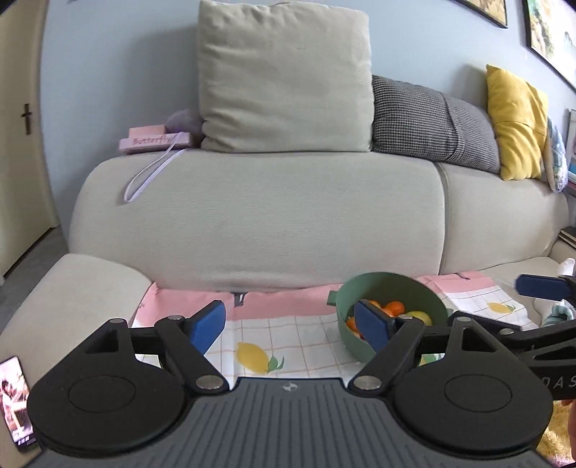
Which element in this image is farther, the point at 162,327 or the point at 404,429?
the point at 162,327

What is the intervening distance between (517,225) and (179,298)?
1.07 metres

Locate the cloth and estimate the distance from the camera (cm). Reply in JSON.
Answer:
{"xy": [288, 345], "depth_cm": 43.1}

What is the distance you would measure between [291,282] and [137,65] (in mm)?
731

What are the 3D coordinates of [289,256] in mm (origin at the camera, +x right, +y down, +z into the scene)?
(-1, 36, 588)

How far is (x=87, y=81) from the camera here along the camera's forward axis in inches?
20.72

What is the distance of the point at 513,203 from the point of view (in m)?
0.69

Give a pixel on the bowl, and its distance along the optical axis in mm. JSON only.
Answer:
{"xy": [392, 287], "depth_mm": 491}

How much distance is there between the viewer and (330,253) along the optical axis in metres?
0.60

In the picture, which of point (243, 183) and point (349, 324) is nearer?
point (349, 324)

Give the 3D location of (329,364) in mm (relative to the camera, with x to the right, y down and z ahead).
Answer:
(63, 201, 398)

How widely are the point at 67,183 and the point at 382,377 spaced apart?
1.00 meters

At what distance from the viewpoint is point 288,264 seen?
0.59 m

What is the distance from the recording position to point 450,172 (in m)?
0.66

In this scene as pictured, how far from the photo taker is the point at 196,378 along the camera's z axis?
0.203 feet

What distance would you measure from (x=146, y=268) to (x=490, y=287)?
0.87 meters

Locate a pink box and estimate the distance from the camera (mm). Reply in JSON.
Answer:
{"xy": [154, 140], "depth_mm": 564}

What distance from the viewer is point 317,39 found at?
0.50m

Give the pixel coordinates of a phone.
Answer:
(16,403)

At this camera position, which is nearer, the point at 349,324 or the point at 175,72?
the point at 349,324

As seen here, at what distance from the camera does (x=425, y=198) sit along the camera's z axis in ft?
2.07
